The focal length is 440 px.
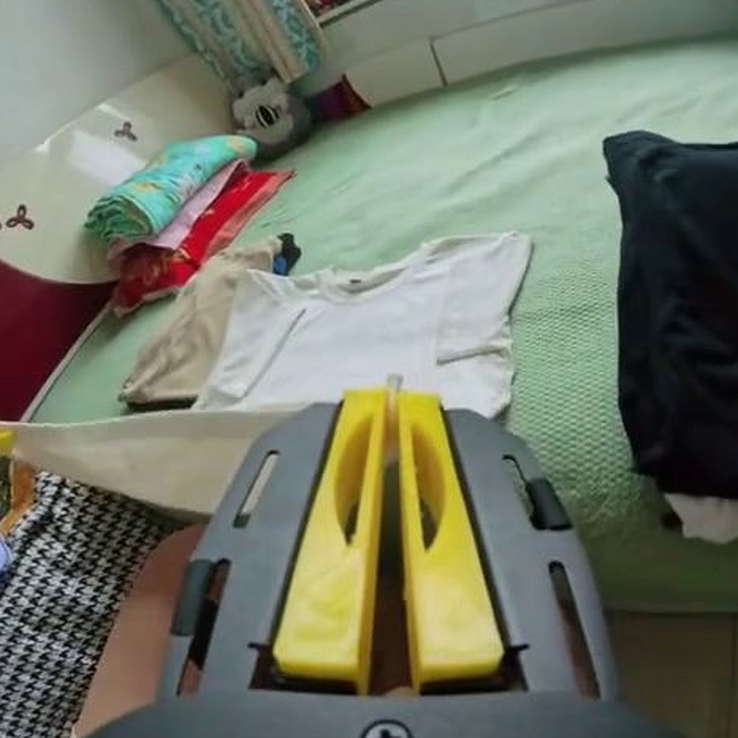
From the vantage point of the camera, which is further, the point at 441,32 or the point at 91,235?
the point at 441,32

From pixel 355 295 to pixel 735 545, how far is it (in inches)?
22.24

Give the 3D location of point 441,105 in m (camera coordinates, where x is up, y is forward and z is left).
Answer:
(0.851, 1.288, -0.222)

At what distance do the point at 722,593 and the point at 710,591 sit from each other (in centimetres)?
1.1

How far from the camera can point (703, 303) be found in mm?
273

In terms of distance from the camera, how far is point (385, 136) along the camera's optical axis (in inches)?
48.83

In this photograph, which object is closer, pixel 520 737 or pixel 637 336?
pixel 520 737

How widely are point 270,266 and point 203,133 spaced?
1.19 metres

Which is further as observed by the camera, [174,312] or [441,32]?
[441,32]

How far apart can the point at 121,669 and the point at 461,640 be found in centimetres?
45.1

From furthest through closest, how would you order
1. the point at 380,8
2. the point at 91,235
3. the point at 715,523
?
1. the point at 380,8
2. the point at 91,235
3. the point at 715,523

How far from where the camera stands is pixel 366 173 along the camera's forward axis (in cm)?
105.6

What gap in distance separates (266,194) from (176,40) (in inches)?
40.26

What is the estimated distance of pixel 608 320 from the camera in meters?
0.41

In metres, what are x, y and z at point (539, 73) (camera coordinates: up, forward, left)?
(0.946, 1.179, -0.522)

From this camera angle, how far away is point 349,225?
0.86 meters

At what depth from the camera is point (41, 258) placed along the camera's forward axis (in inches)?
41.23

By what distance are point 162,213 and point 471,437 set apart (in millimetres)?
1212

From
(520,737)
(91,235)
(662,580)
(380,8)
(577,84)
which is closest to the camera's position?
(520,737)

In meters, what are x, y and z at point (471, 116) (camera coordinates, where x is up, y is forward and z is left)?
(0.684, 1.078, -0.266)

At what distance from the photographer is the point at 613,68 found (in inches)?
38.82

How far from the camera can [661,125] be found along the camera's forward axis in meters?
0.64

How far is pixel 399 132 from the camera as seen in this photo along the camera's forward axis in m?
1.23
